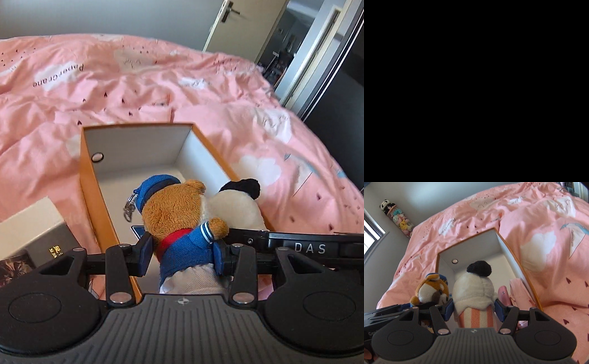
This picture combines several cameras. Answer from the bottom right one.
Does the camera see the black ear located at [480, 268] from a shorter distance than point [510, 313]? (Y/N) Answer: N
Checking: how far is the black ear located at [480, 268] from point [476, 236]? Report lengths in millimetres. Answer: 228 mm
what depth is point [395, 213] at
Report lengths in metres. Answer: 1.309 m
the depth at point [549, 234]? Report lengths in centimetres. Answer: 21.5 cm
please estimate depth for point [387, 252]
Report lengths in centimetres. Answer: 129.1 cm
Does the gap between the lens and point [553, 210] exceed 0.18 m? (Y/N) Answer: Y
